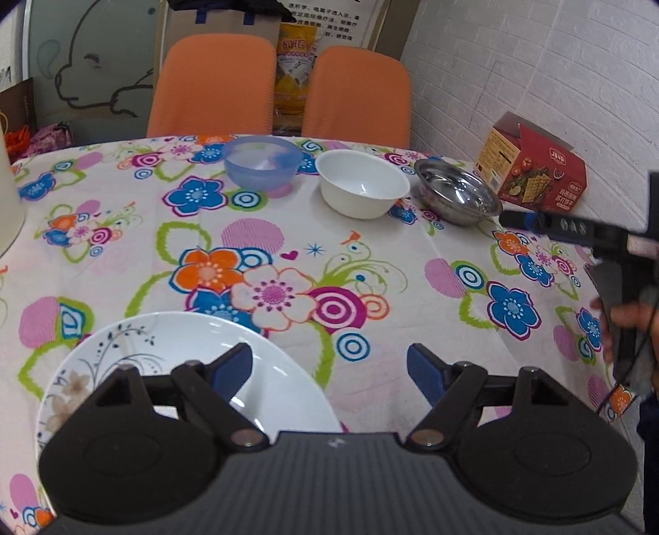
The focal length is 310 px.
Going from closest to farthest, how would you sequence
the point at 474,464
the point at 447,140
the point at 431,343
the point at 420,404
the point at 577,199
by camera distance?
the point at 474,464 → the point at 420,404 → the point at 431,343 → the point at 577,199 → the point at 447,140

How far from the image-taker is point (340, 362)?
0.229 metres

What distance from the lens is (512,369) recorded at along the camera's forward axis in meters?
0.259

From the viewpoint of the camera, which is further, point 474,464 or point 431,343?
point 431,343

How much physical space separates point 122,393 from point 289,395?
0.373ft

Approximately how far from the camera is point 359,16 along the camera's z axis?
3.220 ft

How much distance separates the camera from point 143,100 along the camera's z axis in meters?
1.020

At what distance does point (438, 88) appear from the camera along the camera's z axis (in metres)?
0.968

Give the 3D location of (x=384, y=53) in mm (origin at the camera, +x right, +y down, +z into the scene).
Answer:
(203, -1030, 1152)

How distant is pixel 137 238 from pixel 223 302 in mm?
125

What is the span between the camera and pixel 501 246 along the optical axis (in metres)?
0.410

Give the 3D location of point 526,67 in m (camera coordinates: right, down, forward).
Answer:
(0.522, -0.579, 0.592)

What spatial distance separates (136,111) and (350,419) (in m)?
1.538

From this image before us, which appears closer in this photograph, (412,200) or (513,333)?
(513,333)

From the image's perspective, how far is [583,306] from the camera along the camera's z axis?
36.8cm

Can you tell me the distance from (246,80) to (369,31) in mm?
762

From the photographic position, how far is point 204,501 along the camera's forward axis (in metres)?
0.038

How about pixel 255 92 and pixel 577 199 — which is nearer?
pixel 577 199

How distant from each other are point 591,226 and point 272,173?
307mm

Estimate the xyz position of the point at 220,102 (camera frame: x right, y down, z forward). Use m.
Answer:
(-0.338, -0.482, 0.717)

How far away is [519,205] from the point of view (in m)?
0.542

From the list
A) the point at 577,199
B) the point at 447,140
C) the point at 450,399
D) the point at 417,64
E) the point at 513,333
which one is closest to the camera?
the point at 450,399

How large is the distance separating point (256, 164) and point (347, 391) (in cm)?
31.3
